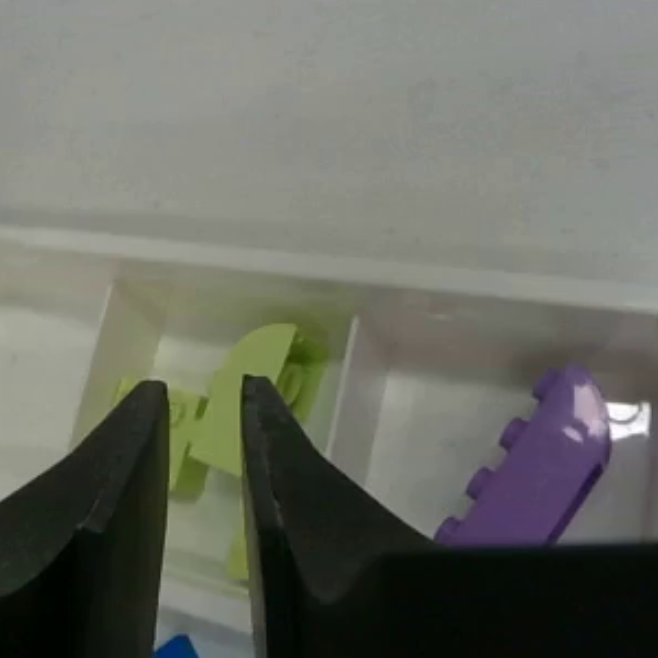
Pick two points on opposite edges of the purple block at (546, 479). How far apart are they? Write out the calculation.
Real size ≈ 2.1 cm
Edge pixels: (507, 453), (580, 502)
Size in the image = √((580 − 507)² + (502 − 453)²) = 88 px
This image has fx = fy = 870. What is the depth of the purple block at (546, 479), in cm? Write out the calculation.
Depth = focal length × real size / size in the image = 870 × 2.1 / 88 = 20.8 cm
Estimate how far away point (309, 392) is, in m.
0.281
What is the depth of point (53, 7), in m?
0.408
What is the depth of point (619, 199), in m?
0.270
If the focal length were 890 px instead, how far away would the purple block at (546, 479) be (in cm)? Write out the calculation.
Depth = focal length × real size / size in the image = 890 × 2.1 / 88 = 21.2 cm
